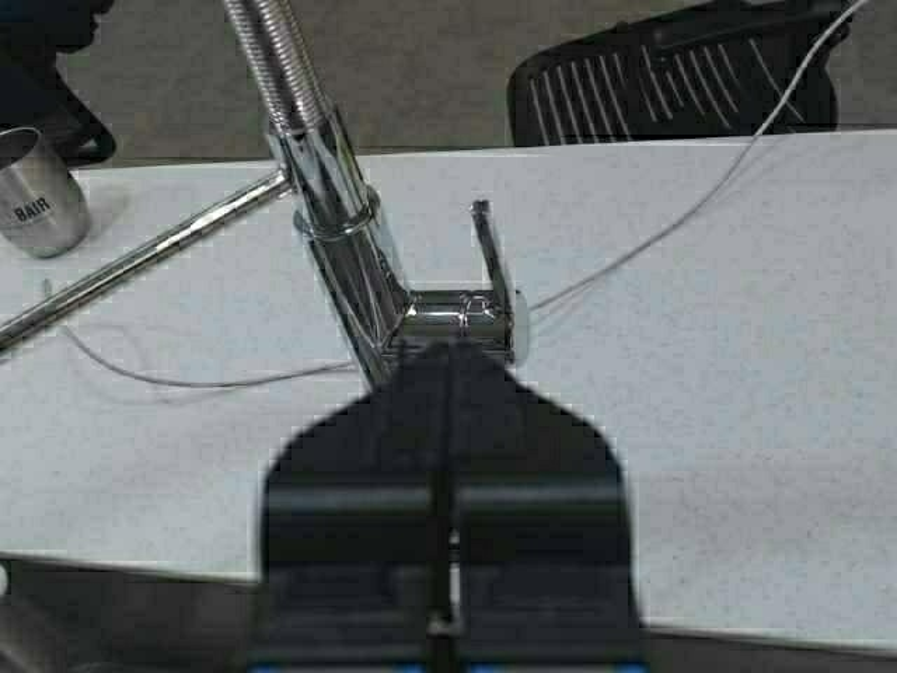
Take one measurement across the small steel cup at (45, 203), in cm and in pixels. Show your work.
True size ≈ 10.7 cm
Opposite edges: (45, 140), (45, 257)
Apparent size = 257 - 140 = 117 px
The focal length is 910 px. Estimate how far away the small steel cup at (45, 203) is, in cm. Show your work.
Depth = focal length × true size / apparent size = 910 × 10.7 / 117 = 83.2 cm
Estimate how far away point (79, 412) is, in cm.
67.9
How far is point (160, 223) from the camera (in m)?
0.84
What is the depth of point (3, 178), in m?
0.79
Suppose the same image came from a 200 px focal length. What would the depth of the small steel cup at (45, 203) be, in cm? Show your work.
Depth = focal length × true size / apparent size = 200 × 10.7 / 117 = 18.3 cm
